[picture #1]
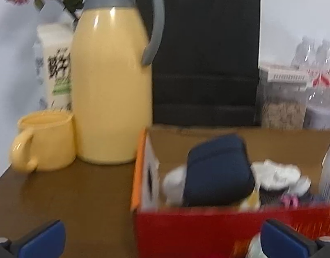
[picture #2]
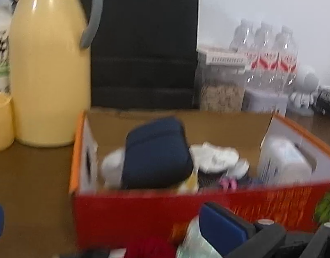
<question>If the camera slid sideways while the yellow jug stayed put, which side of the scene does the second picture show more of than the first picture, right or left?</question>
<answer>right</answer>
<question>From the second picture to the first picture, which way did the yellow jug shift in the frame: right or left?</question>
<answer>right</answer>
